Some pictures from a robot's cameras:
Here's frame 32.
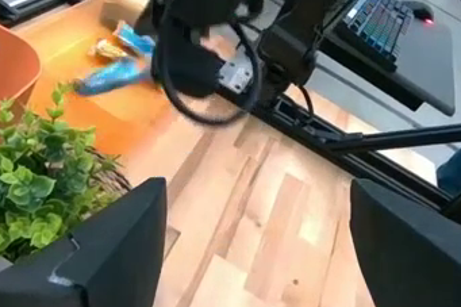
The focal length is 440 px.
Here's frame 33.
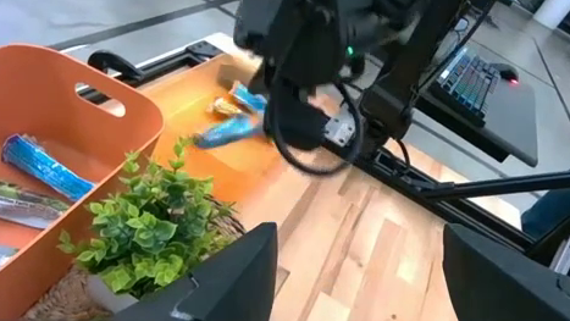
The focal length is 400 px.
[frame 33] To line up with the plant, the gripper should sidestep left.
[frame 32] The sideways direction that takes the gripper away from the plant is right.
